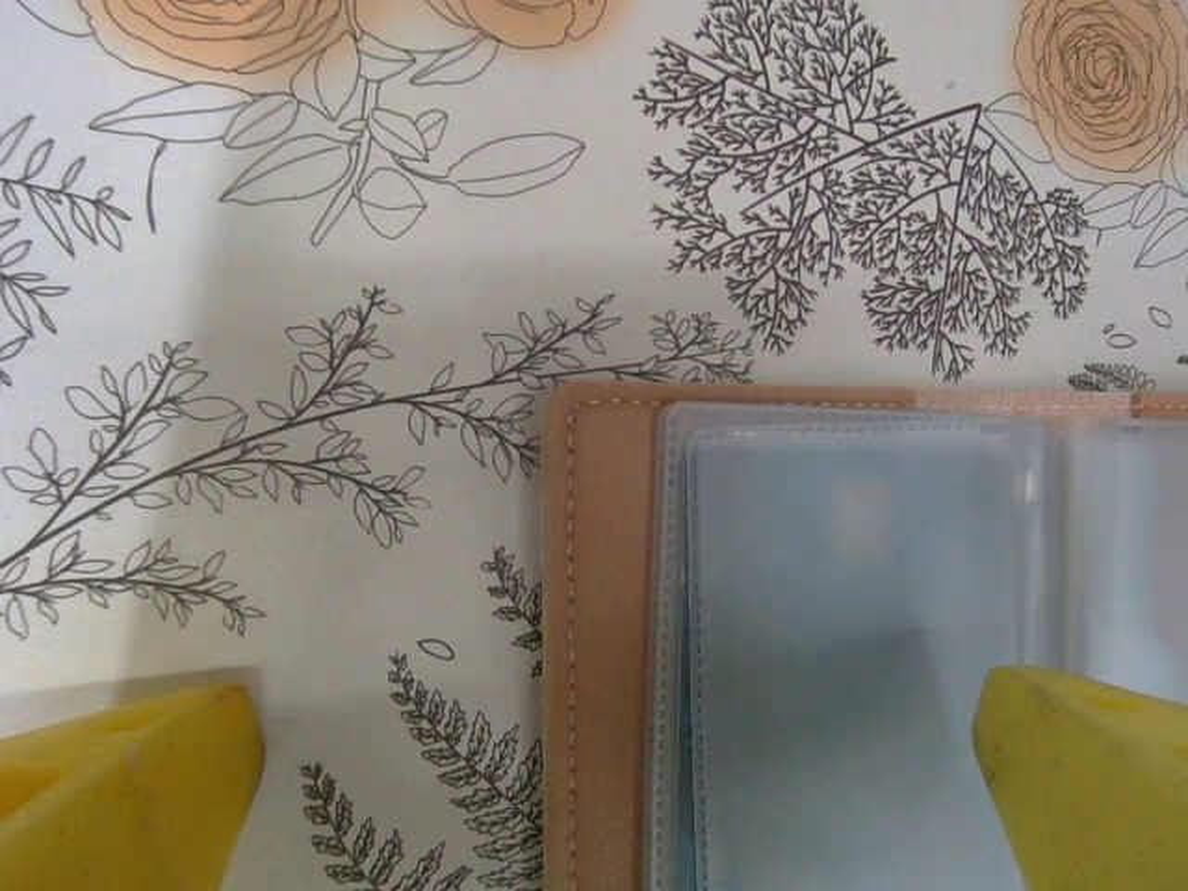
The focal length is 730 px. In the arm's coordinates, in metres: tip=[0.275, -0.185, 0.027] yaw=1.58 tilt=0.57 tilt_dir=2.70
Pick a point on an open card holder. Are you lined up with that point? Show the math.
Open card holder: at (838, 630)
Where the gripper would land: (591, 686)
Offset right in the picture ≈ 0.038 m
Offset up in the picture ≈ 0.007 m
Picture right, in the arm's axes = (cos(yaw), sin(yaw)) = (cos(1.58), sin(1.58)) = (-0.009, 1.000)
Picture up, in the arm's axes = (-sin(yaw), cos(yaw)) = (-1.000, -0.009)
Move = offset right × picture right + offset up × picture up = 0.038 × (-0.009, 1.000) + 0.007 × (-1.000, -0.009) = (-0.007, 0.038) m
New position = tip + move = (0.275, -0.185) + (-0.007, 0.038) = (0.268, -0.147) m
Distance to move = √((-0.007)² + 0.038²) = 0.039 m
Lined up (within 0.02 m)? 0.039 ≥ 0.02, so no
